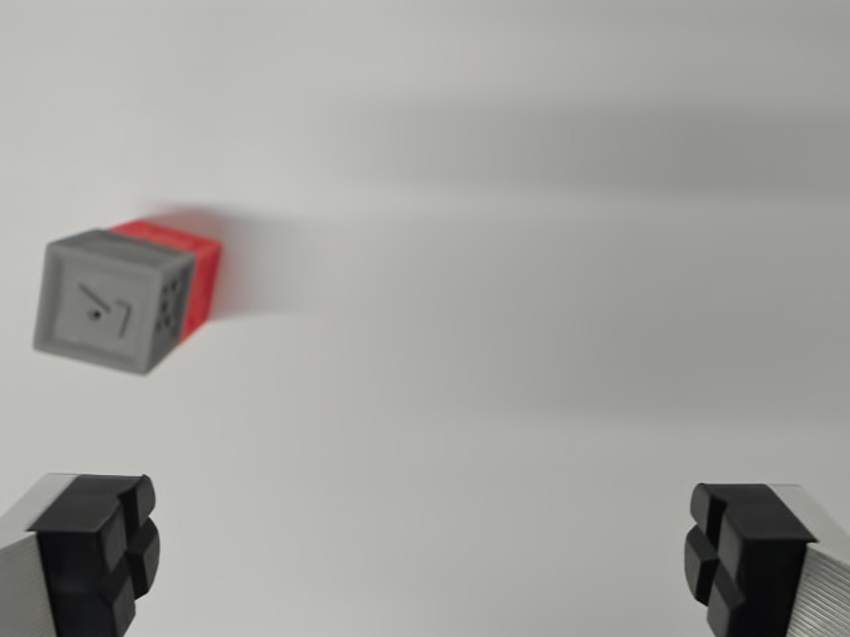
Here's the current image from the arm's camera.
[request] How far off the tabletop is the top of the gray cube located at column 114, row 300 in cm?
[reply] 10.5
